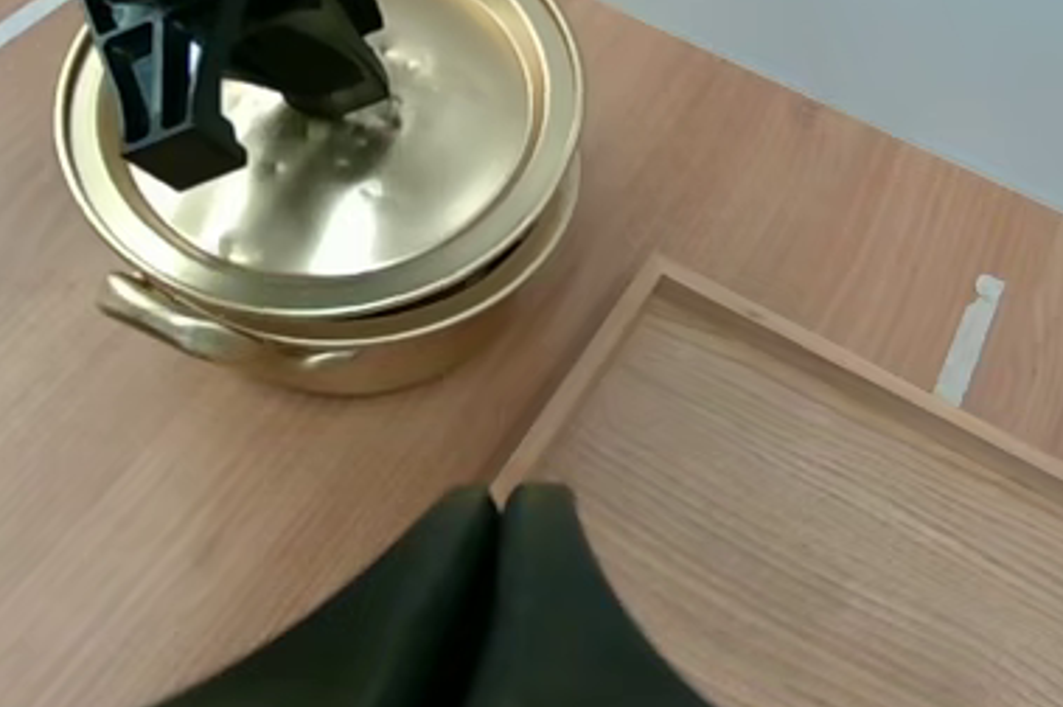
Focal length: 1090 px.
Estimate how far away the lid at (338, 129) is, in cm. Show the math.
Real span: about 16.6 cm
Endpoints: (99, 230), (567, 34)
Span in the image = sqrt((567 - 99)^2 + (230 - 34)^2) = 507 px
Depth = focal length * real span / span in the image = 1090 * 16.6 / 507 = 35.7 cm
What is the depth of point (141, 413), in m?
0.39
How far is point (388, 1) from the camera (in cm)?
39.2
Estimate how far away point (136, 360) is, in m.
0.40
